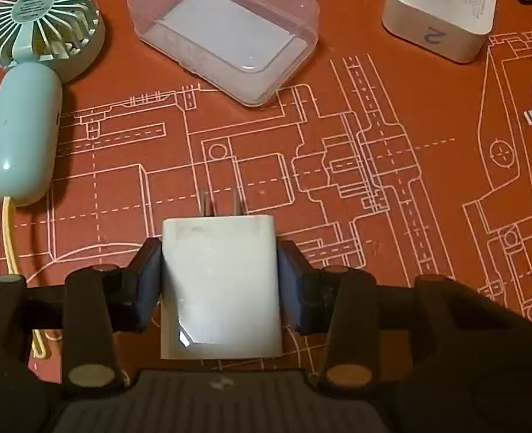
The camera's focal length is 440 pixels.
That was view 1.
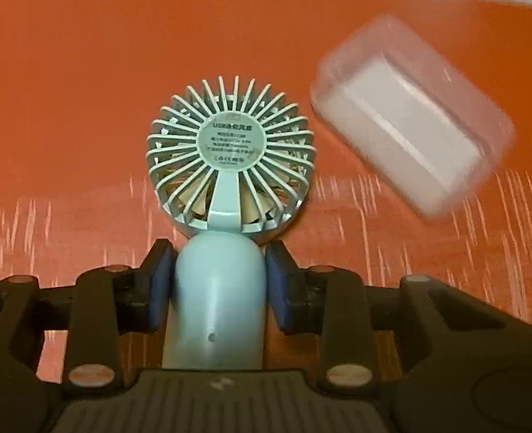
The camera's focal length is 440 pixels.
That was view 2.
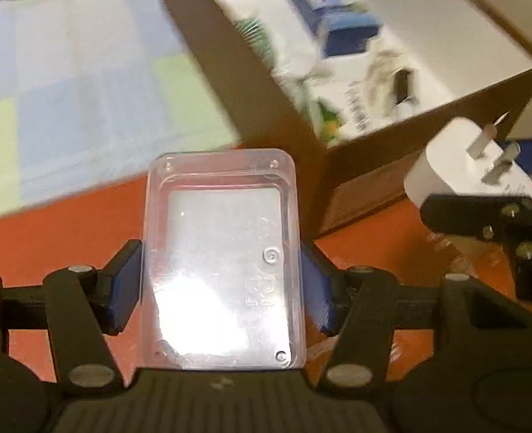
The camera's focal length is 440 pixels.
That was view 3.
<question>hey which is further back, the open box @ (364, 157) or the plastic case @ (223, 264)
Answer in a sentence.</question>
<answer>The open box, it's more distant.</answer>
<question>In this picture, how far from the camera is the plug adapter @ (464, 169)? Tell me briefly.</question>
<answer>About 7.0 inches from the camera.</answer>
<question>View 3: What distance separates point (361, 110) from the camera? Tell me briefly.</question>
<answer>Roughly 14.6 inches from the viewpoint.</answer>
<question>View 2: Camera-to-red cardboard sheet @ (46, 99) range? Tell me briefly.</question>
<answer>Around 7.6 inches.</answer>
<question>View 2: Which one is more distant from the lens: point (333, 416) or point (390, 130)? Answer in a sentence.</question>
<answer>Point (390, 130) is farther.</answer>
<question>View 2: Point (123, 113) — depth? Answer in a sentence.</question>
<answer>It's 7.7 inches away.</answer>
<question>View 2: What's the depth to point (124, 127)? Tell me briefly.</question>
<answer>Close to 7.6 inches.</answer>
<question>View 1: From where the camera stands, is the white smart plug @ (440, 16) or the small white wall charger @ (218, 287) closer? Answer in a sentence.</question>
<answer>The small white wall charger is the nearer one.</answer>
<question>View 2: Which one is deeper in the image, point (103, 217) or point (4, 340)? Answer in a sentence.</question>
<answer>It would be point (103, 217).</answer>
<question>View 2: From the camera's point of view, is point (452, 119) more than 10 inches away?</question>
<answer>no</answer>
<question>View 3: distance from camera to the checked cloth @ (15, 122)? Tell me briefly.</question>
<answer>Roughly 14.4 inches.</answer>
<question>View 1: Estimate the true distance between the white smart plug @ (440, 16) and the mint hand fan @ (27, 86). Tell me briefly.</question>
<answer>7.9 inches or so.</answer>
